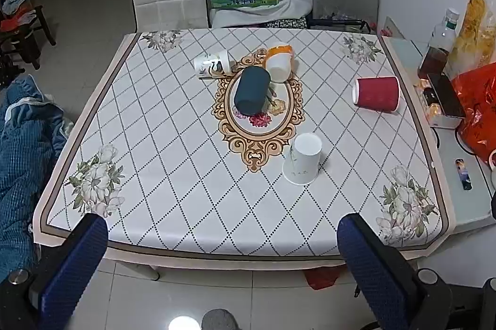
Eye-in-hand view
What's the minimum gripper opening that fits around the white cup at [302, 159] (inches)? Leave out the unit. 2.2
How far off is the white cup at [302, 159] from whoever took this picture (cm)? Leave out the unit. 48.6
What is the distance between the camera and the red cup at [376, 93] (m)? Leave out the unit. 0.601
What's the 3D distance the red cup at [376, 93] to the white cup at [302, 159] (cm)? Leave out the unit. 28.5
